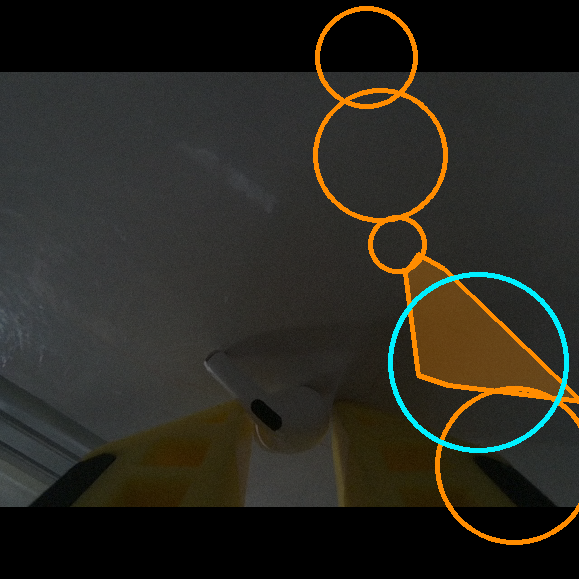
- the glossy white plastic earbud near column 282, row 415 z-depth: 8.2 centimeters
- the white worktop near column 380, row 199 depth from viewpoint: 6.0 centimeters
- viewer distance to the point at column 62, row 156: 7.3 centimeters
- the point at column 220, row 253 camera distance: 7.5 centimeters
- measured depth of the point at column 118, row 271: 8.6 centimeters
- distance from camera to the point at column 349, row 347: 7.9 centimeters
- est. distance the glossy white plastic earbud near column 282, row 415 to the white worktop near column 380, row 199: 5.2 centimeters
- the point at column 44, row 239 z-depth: 8.7 centimeters
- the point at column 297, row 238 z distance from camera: 6.8 centimeters
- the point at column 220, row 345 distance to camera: 9.0 centimeters
